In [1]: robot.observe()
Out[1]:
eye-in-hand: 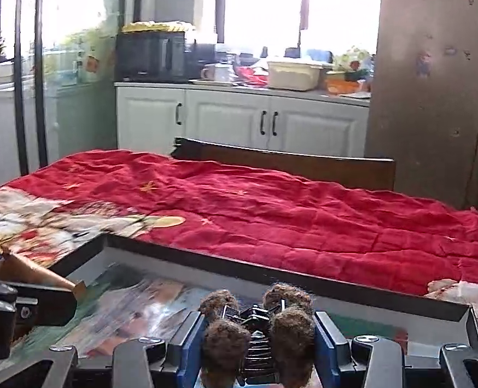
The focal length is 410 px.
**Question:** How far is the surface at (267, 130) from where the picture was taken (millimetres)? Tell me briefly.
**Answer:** The surface at (267, 130) sits about 1873 mm away.

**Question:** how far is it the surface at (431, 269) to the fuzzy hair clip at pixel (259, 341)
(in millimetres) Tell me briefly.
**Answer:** roughly 324 mm

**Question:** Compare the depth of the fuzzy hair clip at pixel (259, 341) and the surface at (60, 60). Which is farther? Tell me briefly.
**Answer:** I'd go with the surface at (60, 60).

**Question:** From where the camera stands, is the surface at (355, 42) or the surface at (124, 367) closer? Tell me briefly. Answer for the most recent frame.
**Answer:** The surface at (124, 367) is in front.

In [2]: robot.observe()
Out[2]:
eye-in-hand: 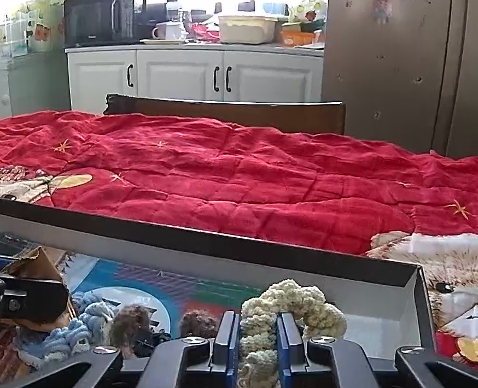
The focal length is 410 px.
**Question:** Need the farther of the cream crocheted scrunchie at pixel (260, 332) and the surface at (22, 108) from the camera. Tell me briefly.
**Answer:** I think the surface at (22, 108).

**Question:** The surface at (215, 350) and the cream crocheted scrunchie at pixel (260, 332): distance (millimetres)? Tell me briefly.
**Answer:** I get 43 mm.

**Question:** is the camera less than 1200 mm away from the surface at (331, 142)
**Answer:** Yes

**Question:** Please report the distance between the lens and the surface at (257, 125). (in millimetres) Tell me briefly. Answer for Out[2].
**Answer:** Looks like 734 mm.

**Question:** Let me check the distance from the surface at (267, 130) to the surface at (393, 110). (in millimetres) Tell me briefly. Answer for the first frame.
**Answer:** Best guess: 698 mm.

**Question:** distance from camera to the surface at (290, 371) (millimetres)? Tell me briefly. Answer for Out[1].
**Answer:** I'd say 114 mm.

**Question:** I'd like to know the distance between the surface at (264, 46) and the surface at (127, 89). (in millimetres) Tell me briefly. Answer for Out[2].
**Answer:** 714 mm

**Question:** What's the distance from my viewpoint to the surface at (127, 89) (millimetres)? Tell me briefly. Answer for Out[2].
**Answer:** Somewhere near 1922 mm.

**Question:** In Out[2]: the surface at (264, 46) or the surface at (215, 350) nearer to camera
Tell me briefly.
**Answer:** Should be the surface at (215, 350).

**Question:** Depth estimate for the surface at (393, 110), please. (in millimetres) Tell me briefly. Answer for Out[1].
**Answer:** That's 1294 mm.

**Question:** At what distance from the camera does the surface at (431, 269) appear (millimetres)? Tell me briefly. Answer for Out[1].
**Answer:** The depth is 382 mm.

